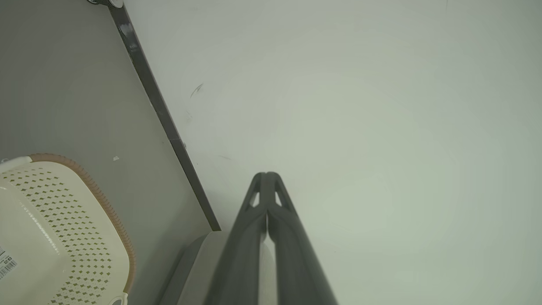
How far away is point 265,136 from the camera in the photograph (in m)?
0.722

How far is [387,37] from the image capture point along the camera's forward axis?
529 millimetres

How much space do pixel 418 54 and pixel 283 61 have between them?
1.151 ft

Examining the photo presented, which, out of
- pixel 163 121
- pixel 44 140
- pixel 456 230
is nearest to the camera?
pixel 44 140

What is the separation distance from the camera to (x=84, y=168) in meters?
0.455

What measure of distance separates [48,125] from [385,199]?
985 mm

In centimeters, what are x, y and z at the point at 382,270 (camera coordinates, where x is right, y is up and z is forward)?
(55.9, -59.0, 106.5)

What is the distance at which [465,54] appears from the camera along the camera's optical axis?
0.529 metres

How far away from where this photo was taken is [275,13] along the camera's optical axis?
0.526 m

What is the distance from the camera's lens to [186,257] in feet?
2.287

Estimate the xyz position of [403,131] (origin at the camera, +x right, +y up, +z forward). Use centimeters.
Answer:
(41.2, 6.5, 66.1)

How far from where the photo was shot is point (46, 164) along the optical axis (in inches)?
11.33

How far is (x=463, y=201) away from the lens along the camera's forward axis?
2.552ft

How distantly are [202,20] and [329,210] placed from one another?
0.784 metres

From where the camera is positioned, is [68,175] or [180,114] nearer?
[68,175]

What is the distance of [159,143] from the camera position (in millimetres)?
709

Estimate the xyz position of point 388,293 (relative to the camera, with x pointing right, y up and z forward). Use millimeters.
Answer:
(653, -789, 1181)

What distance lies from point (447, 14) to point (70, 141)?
90.3cm

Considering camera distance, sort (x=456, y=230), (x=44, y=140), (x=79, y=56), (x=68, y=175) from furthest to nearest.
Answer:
(x=456, y=230)
(x=79, y=56)
(x=44, y=140)
(x=68, y=175)

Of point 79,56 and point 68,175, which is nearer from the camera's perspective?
point 68,175

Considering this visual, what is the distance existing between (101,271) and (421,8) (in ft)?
2.903

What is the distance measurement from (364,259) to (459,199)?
0.493 m

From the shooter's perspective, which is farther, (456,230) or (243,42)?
(456,230)
